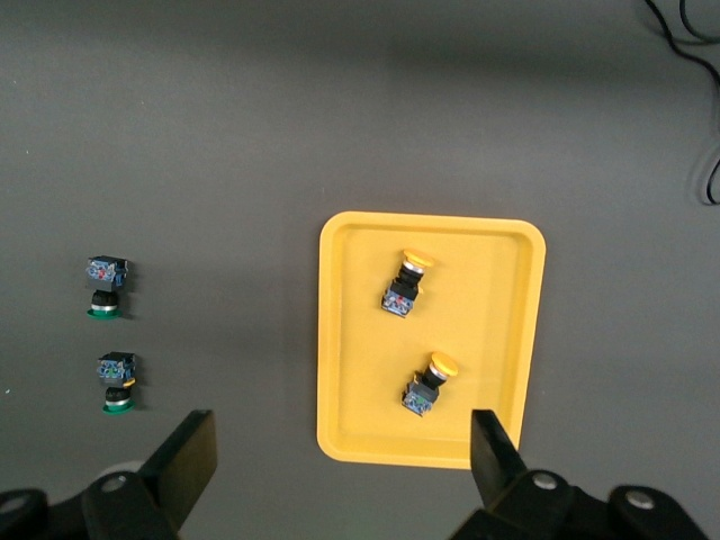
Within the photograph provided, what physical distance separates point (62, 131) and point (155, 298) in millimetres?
237

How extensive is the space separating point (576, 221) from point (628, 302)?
126mm

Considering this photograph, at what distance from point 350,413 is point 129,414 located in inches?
12.54

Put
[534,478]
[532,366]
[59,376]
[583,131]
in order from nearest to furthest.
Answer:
[534,478] < [583,131] < [532,366] < [59,376]

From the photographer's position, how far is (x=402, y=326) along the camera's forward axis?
0.566 meters

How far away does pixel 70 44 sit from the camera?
20.25 inches

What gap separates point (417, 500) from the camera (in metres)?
0.625

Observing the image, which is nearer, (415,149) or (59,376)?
(415,149)

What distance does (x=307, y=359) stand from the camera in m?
0.587

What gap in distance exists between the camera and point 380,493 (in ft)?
2.053

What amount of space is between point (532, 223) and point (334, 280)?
252mm

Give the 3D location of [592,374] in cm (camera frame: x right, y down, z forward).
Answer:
(30.1, 13.4, 56.7)

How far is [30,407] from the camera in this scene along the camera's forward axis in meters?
0.626

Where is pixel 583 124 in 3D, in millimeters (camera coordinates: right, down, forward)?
(255, -171, 501)

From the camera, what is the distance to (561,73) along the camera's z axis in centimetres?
49.1

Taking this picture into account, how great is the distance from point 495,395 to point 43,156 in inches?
25.99

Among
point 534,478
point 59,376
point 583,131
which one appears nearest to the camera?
point 534,478

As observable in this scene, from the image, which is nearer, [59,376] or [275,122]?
[275,122]

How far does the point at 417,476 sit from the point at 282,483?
0.643 feet

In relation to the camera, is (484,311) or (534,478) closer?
(534,478)

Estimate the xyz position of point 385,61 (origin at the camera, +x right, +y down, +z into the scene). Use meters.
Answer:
(0.025, -0.242, 0.499)

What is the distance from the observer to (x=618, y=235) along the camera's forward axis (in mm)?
527

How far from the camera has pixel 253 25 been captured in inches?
19.62
